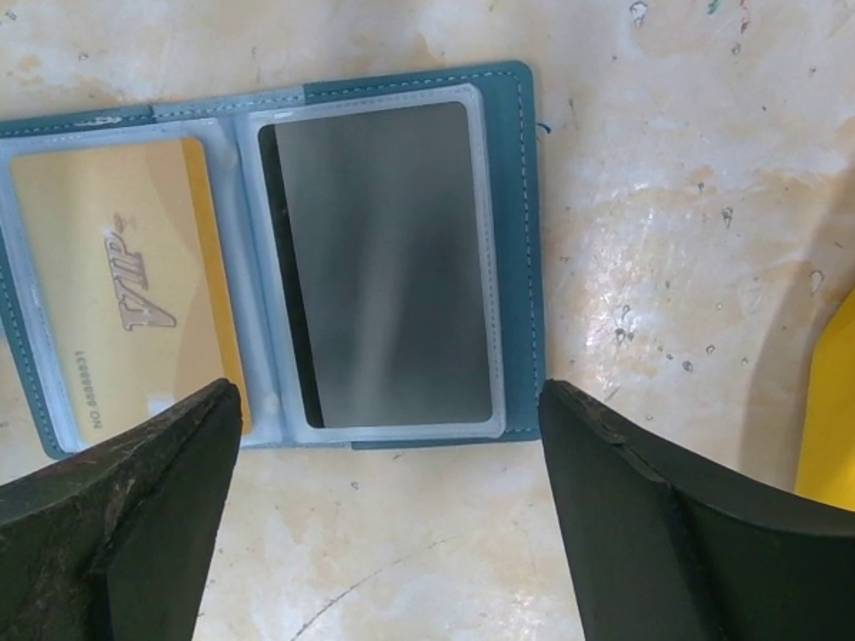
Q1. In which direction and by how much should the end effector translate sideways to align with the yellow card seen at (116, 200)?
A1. Left 7.4 centimetres

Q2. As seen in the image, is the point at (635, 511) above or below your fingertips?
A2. Below

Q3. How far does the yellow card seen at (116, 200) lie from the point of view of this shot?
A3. 16.5 centimetres

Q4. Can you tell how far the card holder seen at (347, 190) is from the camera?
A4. 15.9 centimetres

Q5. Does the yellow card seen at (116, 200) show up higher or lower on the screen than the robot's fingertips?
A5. Higher

